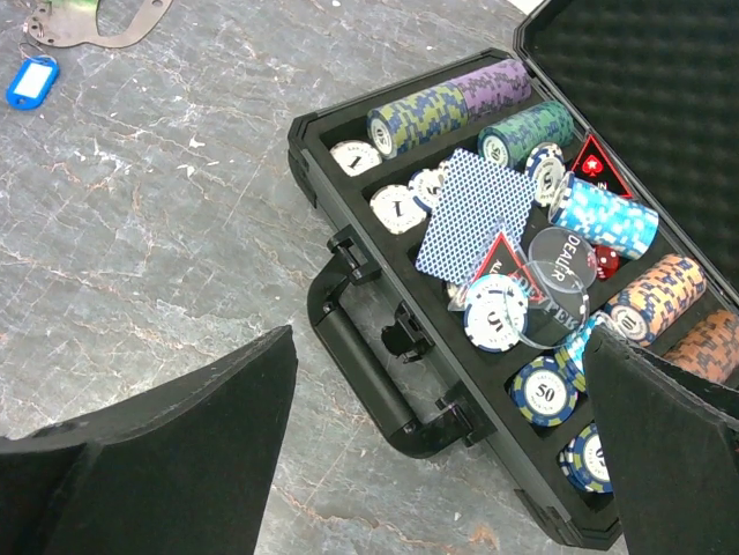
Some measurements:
1. Check whether the poker chip case located at [303, 150] lies right of the TCP. Format: JSON
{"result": false}
2. How much more forward travel do the fingers need to be level with the poker chip case located at [303, 150]? (Unit: cm) Format: JSON
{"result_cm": 19.4}
